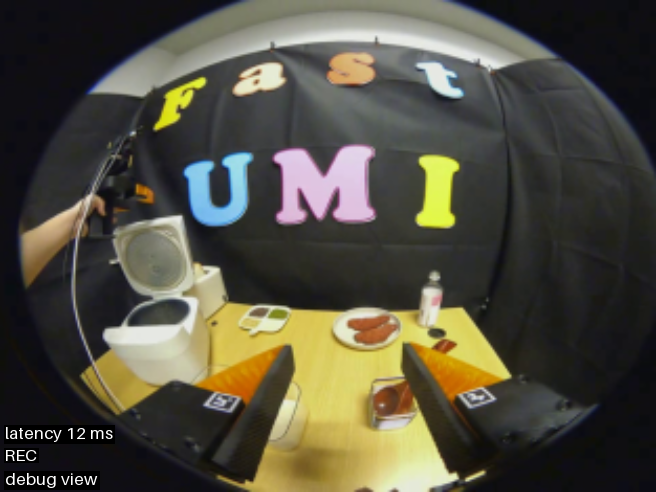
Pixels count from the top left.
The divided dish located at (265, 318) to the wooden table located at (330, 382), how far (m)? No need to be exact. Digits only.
0.35
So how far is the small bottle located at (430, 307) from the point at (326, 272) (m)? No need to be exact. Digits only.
0.40
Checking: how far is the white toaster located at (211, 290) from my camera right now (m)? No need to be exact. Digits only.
0.70
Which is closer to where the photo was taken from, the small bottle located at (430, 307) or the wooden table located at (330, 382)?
wooden table
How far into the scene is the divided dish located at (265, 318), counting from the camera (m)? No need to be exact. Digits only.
0.67
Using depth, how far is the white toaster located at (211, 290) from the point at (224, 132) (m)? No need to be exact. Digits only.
0.70
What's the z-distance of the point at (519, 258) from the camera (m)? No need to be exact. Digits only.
0.64
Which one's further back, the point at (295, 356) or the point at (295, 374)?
point at (295, 356)
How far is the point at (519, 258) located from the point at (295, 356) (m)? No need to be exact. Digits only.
0.92
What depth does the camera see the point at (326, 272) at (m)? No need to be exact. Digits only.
0.80
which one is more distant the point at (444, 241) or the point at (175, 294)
point at (444, 241)
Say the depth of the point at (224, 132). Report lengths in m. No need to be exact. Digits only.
0.70
